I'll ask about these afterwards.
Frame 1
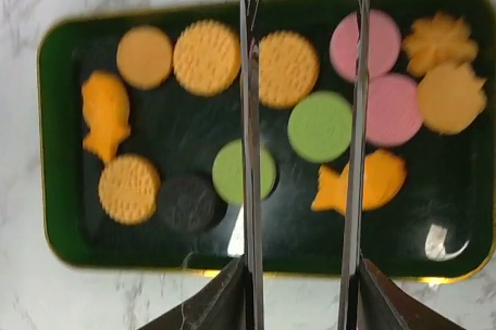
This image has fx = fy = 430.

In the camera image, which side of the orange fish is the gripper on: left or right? Right.
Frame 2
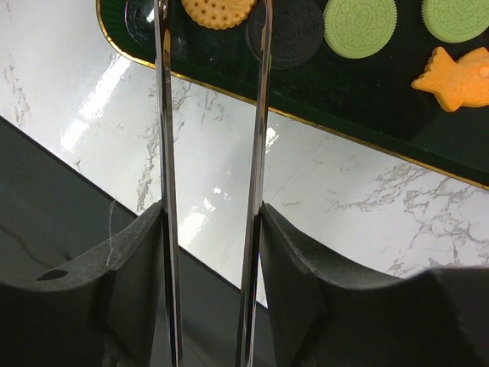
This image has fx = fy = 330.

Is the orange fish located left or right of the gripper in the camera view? Right.
